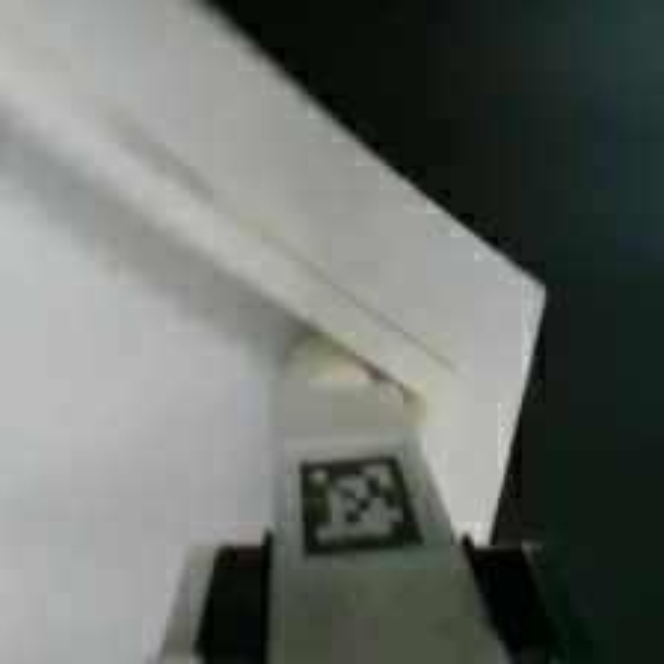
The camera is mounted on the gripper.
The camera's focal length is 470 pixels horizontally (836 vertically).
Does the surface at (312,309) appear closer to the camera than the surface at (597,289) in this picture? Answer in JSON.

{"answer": true}

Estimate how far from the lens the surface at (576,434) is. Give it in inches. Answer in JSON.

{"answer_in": 6.5}

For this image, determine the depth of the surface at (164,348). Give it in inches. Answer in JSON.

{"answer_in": 5.3}

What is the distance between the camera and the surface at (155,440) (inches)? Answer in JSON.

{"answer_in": 5.4}

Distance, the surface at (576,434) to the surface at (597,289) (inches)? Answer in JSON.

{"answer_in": 1.2}

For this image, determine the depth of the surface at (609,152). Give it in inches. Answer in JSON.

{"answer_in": 6.2}

